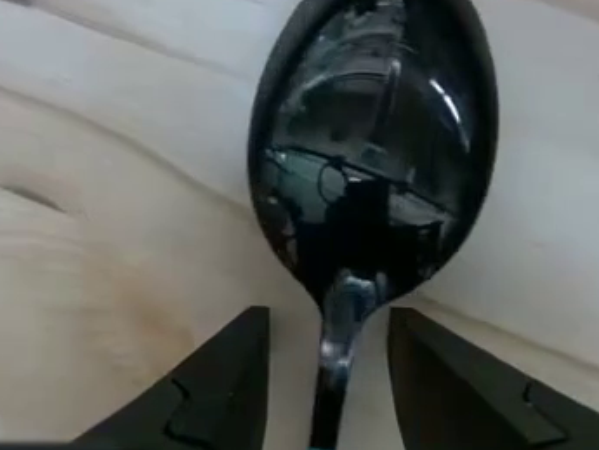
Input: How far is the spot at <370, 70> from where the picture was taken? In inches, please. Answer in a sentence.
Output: The camera is 3.6 in from the spot at <370, 70>.
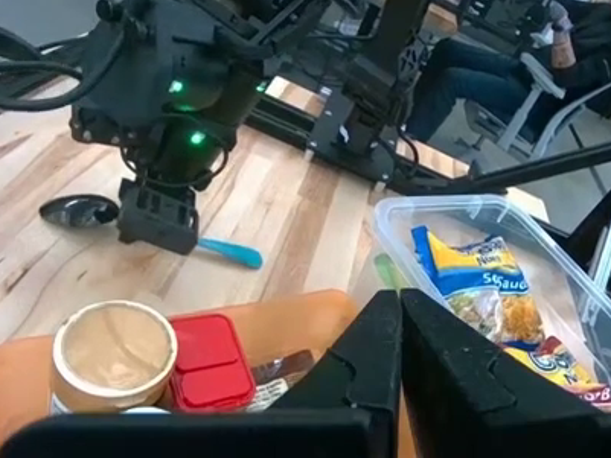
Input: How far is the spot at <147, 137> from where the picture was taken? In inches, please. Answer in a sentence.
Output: The camera is 14.9 in from the spot at <147, 137>.
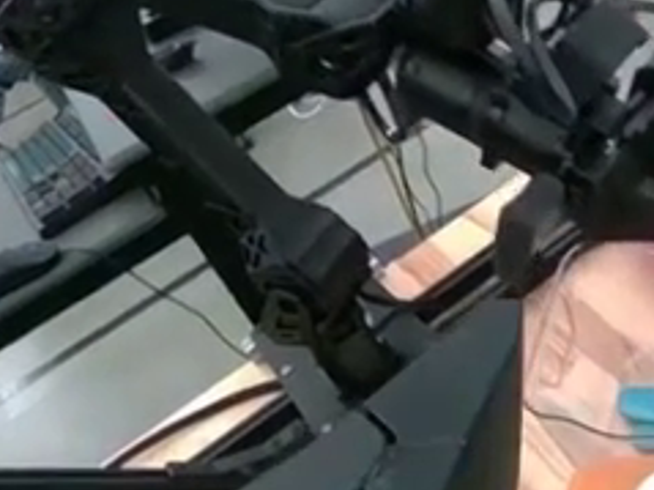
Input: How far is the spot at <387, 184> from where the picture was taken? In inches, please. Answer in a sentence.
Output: The camera is 125.9 in from the spot at <387, 184>.
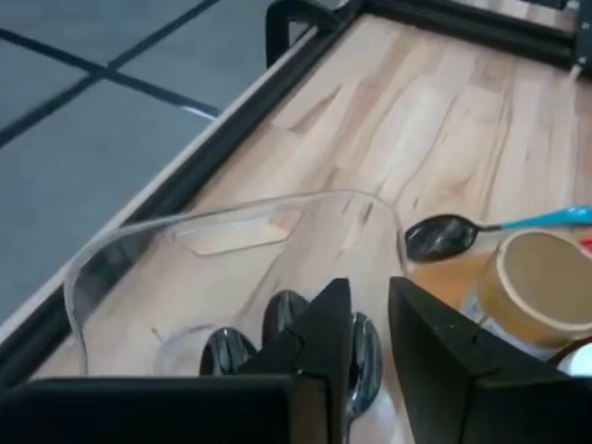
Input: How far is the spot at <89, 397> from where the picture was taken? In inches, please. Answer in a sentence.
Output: The camera is 1.4 in from the spot at <89, 397>.
